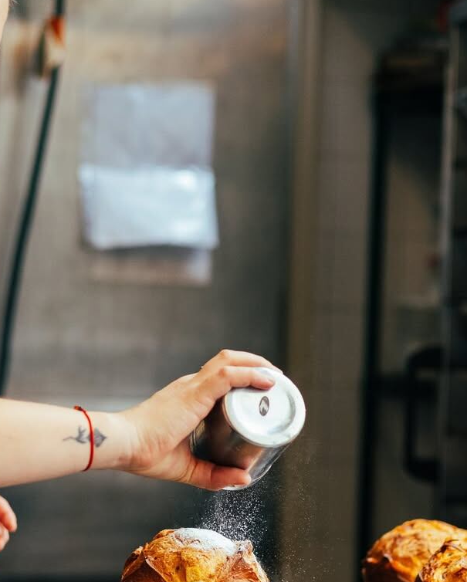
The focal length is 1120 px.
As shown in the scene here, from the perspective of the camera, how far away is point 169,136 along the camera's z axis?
2.96m

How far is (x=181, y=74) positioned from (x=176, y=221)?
39cm

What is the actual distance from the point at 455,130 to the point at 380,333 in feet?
2.53

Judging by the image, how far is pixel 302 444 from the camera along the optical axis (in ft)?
3.81

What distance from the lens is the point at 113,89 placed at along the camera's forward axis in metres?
2.93

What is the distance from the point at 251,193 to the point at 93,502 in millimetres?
915

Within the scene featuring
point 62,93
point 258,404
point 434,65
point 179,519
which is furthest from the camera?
point 434,65

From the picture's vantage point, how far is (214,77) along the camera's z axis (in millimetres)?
3002

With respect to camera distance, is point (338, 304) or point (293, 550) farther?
point (338, 304)

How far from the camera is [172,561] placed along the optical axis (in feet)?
3.68

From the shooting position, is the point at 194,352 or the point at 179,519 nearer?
the point at 179,519

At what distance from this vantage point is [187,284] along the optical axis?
9.64 feet

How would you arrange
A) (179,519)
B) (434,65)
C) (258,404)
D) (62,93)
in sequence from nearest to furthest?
(258,404)
(179,519)
(62,93)
(434,65)

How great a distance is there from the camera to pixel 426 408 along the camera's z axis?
11.7 ft

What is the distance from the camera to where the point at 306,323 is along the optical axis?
3.24 m

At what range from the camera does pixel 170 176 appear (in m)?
2.95

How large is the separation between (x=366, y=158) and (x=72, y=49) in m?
1.11

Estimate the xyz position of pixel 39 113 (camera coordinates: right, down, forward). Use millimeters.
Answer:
(-490, -446, 2859)

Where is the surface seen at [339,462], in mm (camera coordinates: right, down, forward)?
(327, 531, 3447)

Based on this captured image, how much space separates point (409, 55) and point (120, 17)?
3.44 ft

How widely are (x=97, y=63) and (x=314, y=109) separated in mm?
883

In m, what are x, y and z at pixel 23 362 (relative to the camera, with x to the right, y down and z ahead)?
(-0.53, 0.18, 2.81)

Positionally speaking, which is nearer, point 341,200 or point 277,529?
point 277,529
